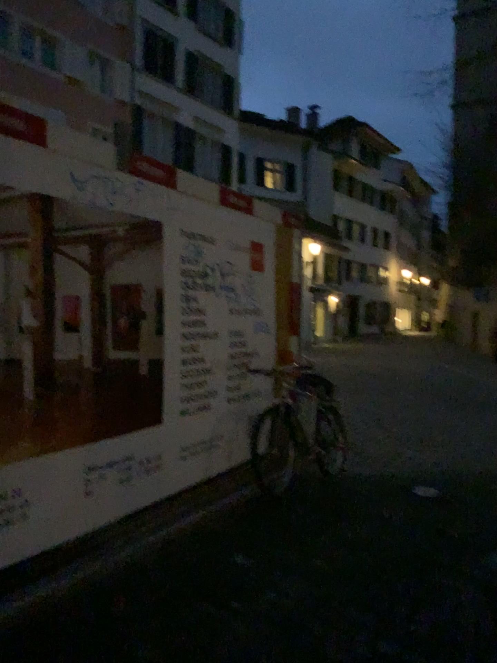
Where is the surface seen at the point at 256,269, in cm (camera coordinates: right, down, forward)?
(7, -45, 445)

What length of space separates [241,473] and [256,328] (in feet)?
3.83

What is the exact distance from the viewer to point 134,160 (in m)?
3.37

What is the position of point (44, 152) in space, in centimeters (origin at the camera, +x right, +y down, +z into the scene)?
(-101, -85, 272)

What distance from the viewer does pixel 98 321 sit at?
3.01 meters

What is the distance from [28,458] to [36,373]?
0.41 meters

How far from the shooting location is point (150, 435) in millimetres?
3383

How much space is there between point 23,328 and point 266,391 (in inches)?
96.7

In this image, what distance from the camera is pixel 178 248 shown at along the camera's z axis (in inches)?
144

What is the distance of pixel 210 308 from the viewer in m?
3.98

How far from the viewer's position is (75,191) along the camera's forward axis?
2859 millimetres

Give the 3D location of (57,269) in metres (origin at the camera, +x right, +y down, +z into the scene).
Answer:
(-0.97, -0.28, 2.79)

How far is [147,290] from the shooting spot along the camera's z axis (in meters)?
3.35

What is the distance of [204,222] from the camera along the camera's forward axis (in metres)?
3.87

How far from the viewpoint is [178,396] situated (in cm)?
368

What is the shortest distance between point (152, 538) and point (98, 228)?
5.91ft
